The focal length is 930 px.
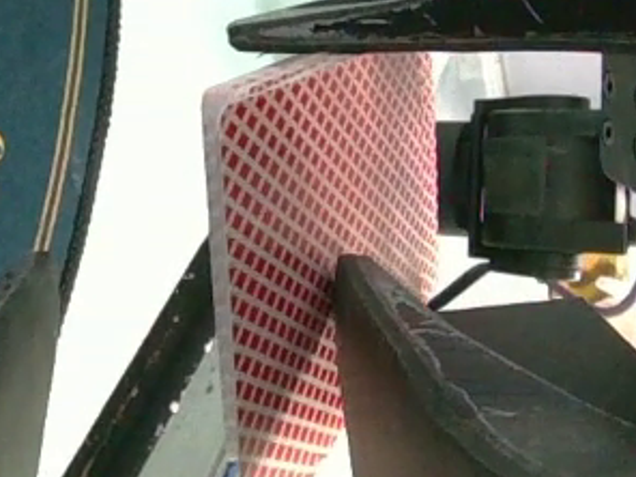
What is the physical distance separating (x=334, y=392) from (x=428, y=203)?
57 mm

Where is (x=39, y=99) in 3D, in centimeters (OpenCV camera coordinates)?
(-9.1, -4.5, 29.1)

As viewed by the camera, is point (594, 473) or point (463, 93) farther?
point (463, 93)

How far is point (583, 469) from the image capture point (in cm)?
6.9

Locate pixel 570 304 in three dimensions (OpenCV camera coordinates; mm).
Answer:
(54, 14, 210)

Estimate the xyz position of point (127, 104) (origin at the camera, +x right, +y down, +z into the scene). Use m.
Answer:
(-0.072, -0.051, 0.342)

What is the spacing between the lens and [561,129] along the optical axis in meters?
0.45

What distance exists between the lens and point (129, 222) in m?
0.35

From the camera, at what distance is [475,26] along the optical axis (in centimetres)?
15.1

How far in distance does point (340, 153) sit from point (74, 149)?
0.584 feet

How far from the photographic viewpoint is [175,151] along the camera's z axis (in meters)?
0.37

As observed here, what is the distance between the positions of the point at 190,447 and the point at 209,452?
1.5 centimetres

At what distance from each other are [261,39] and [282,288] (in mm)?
59

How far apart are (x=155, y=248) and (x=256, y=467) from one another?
23.8 cm

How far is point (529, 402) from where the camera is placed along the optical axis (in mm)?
89

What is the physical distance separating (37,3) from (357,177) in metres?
0.17

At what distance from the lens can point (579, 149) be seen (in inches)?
17.48

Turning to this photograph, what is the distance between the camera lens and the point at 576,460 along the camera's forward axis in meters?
0.07

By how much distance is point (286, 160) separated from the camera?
13.6cm
